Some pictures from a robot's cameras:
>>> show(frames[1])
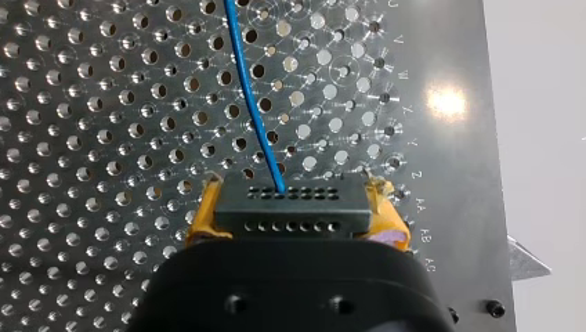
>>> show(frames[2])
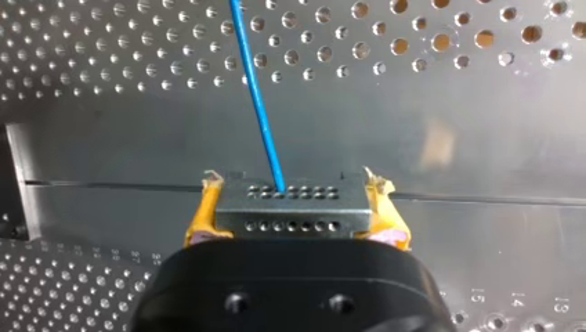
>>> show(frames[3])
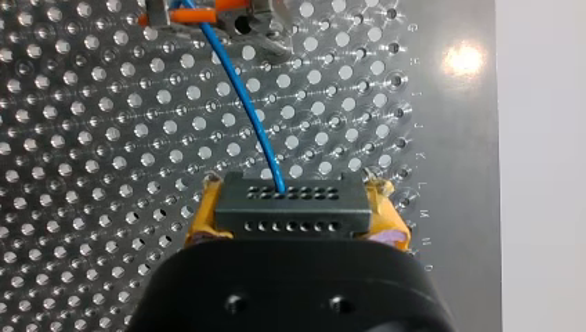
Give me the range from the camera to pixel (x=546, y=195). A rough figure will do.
~31cm.
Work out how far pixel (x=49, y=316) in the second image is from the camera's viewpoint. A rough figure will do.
~38cm.
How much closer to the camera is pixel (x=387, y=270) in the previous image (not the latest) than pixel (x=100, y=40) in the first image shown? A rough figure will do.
17cm.
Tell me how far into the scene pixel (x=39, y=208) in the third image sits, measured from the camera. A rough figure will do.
~31cm.
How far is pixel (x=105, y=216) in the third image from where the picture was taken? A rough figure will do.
~31cm.
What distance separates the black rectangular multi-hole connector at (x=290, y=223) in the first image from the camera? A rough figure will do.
~11cm.
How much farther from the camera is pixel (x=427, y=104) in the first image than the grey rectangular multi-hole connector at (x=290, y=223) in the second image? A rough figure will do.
15cm.
